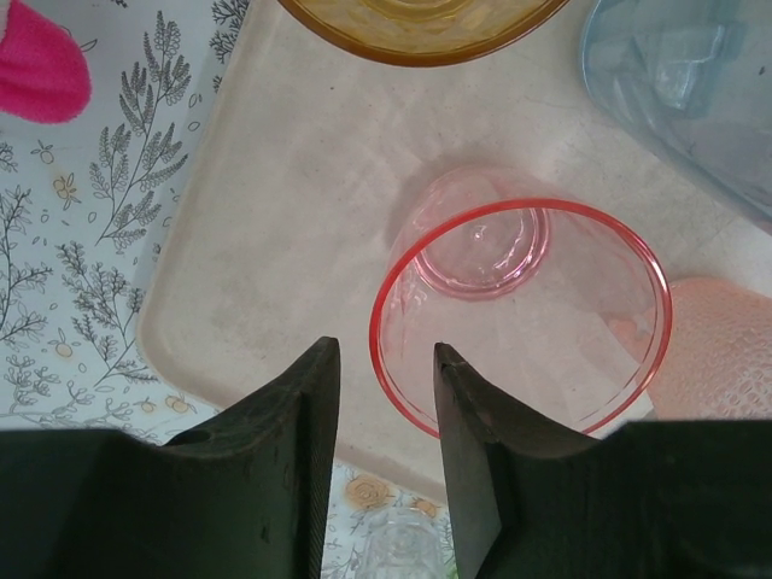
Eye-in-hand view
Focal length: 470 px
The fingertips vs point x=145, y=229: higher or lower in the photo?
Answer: Lower.
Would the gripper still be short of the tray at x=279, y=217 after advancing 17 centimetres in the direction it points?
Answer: No.
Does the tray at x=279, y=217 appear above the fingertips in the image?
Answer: Yes.
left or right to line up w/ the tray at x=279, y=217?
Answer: Left.
